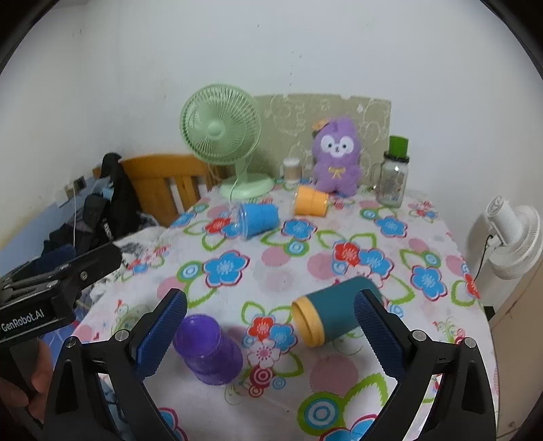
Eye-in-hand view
Depth of pixel (276,257) from the viewer?
Answer: 38.2 cm
Which is the far one, pixel (280,361) or pixel (200,357)?
Answer: pixel (280,361)
If I'm looking through this camera, how far away is pixel (218,199)?
Answer: 60.6 cm
how far away is pixel (361,87) from the camera in this shot
Answer: 45.8 cm
Depth to pixel (277,151), please.
Answer: 65.7 cm
How much distance separates the camera from pixel (427,200)?
Answer: 51.9 cm
I need the actual distance from pixel (280,361) to pixel (276,257), not the on-screen one.
Answer: 19.5 cm
